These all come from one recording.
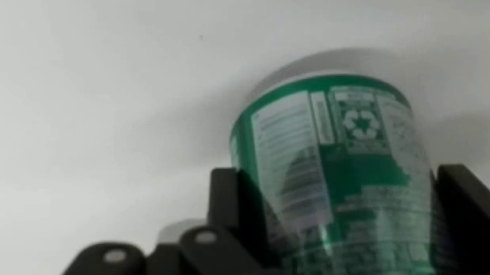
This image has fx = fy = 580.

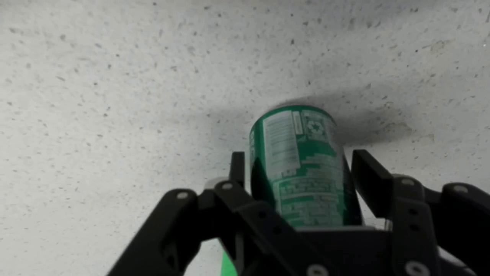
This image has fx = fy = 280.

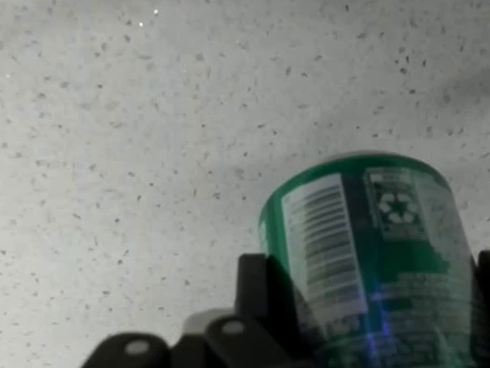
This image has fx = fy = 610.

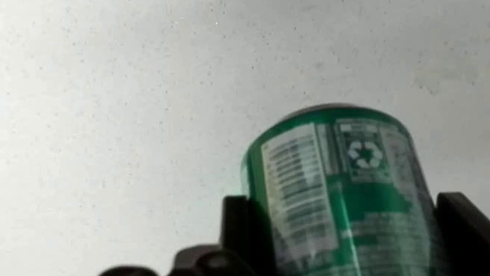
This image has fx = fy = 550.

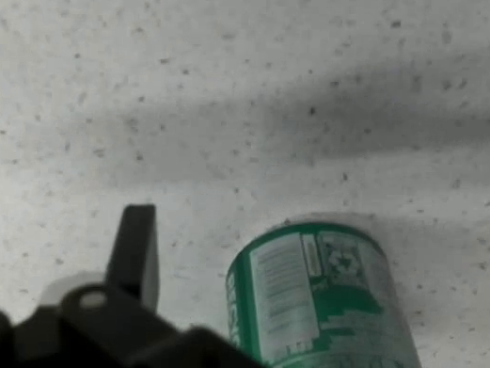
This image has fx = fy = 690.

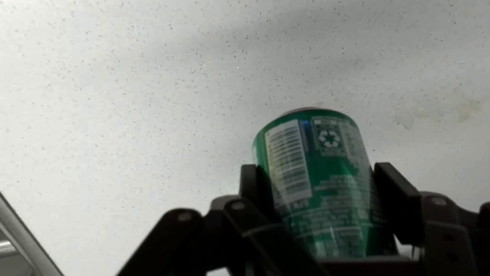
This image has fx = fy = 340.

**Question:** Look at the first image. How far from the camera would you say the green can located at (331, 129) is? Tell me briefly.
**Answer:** 5.8 in, roughly.

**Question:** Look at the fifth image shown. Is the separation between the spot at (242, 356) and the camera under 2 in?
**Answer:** No.

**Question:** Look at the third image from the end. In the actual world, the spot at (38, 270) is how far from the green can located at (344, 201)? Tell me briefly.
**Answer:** Roughly 30.3 in in a straight line.

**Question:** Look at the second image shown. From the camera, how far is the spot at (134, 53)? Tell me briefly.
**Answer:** Estimated at 5.7 in.

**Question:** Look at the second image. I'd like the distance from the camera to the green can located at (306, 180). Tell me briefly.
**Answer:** Its depth is about 5.2 in.

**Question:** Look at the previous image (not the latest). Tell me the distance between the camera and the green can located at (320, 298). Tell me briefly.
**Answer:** 8.0 in or so.

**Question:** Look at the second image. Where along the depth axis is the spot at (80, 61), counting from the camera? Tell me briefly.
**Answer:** It's 5.8 in away.

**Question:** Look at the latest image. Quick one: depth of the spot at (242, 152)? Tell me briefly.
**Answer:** Its depth is about 21.6 in.

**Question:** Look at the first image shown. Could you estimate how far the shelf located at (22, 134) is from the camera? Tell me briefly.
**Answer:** That's 7.4 in.

